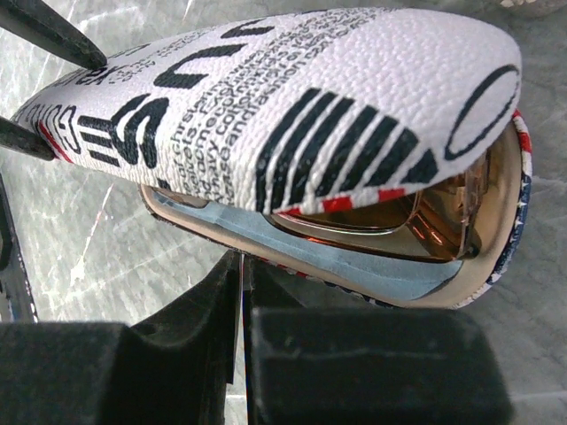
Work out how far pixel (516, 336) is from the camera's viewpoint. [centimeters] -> 9.6 centimeters
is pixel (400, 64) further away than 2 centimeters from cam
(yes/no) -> yes
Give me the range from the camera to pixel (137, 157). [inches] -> 2.5 inches
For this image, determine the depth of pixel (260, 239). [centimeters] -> 12.3 centimeters
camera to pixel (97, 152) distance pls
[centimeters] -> 7.5 centimeters
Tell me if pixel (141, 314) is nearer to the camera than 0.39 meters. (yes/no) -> yes
